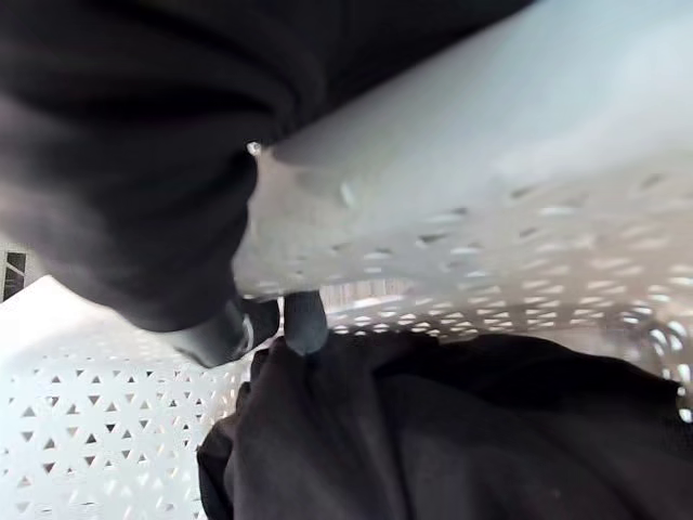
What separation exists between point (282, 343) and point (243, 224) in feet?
0.309

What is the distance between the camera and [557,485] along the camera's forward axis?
103 mm

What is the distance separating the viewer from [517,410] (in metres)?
0.130

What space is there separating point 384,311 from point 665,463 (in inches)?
4.18

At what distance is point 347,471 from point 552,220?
97 mm

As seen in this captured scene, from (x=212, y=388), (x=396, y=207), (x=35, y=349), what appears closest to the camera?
(x=396, y=207)

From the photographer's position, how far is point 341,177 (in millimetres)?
64

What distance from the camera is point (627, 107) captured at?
0.048m

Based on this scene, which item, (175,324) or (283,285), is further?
(283,285)

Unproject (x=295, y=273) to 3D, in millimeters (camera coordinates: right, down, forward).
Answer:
(-12, 0, 93)

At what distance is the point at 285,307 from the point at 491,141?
0.081 m

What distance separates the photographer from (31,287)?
0.123 m

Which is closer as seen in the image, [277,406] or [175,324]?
[175,324]

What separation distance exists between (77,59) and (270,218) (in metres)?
0.046

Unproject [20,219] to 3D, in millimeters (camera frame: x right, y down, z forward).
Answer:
(-45, -8, 46)

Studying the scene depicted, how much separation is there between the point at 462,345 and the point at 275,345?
0.304ft

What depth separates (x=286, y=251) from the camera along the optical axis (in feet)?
0.276

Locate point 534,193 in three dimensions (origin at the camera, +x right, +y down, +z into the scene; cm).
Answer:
(3.5, -1.4, 5.9)

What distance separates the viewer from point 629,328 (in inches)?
6.51

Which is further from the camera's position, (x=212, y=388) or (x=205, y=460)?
(x=212, y=388)

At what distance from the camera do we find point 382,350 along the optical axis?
0.153 metres

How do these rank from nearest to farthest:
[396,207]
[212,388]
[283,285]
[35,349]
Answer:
[396,207]
[283,285]
[35,349]
[212,388]

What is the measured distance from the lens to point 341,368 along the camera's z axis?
0.141m
